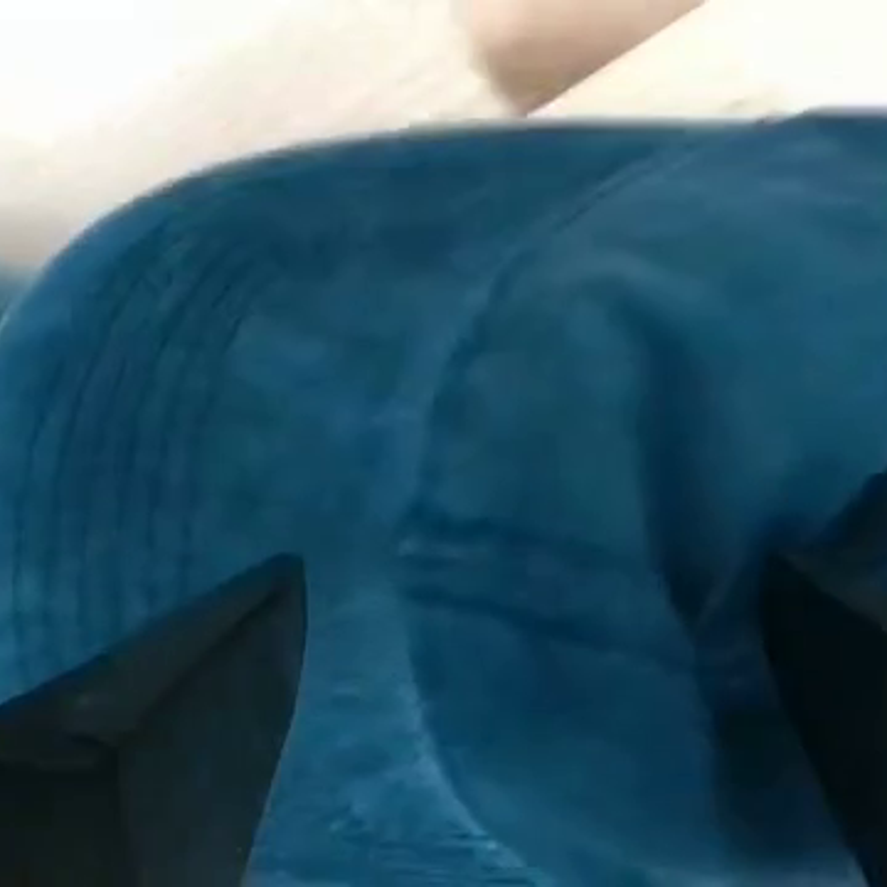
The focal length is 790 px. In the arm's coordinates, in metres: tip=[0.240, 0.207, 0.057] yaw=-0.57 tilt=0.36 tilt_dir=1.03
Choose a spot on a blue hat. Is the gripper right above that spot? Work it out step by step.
Blue hat: pixel (560, 454)
Where the gripper would land: (526, 585)
Offset right in the image ≈ 0.005 m
Offset up in the image ≈ 0.018 m
Image right, in the arm's axes = (cos(yaw), sin(yaw)) = (cos(-0.57), sin(-0.57)) = (0.842, -0.540)
Image up, in the arm's axes = (-sin(yaw), cos(yaw)) = (0.540, 0.842)
Move = offset right × image right + offset up × image up = 0.005 × (0.842, -0.540) + 0.018 × (0.540, 0.842) = (0.014, 0.012) m
Target = tip + move = (0.240, 0.207) + (0.014, 0.012) = (0.254, 0.219) m
Length of the move = √(0.014² + 0.012²) = 0.018 m
Lined up (within 0.02 m)? 0.018 < 0.02, so yes
